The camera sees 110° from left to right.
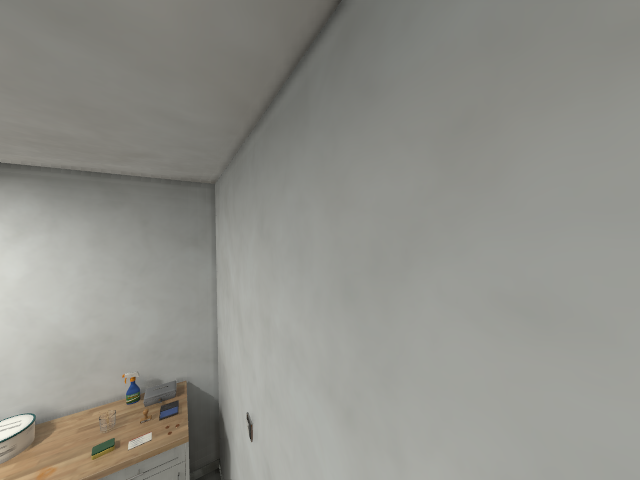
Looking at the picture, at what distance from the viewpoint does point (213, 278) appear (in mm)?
2032

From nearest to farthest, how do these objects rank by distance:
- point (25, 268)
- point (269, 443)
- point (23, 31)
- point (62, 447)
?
point (23, 31)
point (269, 443)
point (62, 447)
point (25, 268)

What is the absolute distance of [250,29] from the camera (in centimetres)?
48.6

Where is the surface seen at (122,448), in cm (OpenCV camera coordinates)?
(-115.1, 121.5, 132.2)

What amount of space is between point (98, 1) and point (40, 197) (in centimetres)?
176.6

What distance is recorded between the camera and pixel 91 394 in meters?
1.632

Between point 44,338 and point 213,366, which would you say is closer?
point 44,338

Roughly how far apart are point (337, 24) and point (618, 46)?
433 millimetres

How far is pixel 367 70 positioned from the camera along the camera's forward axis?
372 mm

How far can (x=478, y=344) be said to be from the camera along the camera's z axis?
24.0cm

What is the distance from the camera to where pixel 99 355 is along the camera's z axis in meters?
1.649

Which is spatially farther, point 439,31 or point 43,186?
point 43,186

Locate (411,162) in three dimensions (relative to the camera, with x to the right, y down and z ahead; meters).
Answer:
(0.123, -0.104, 0.305)

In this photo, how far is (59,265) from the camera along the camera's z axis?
1.533m

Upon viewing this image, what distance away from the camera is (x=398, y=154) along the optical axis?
32.3 cm

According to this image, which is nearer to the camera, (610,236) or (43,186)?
(610,236)

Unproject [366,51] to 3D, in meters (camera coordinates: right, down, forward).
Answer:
(0.076, -0.310, 0.373)

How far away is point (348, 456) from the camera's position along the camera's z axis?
0.436m

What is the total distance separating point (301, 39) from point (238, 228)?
0.908 m

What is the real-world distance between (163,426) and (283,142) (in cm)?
192.5

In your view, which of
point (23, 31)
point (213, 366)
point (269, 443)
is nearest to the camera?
point (23, 31)

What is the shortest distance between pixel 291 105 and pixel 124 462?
1.978 m

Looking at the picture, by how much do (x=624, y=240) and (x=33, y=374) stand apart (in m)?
2.625
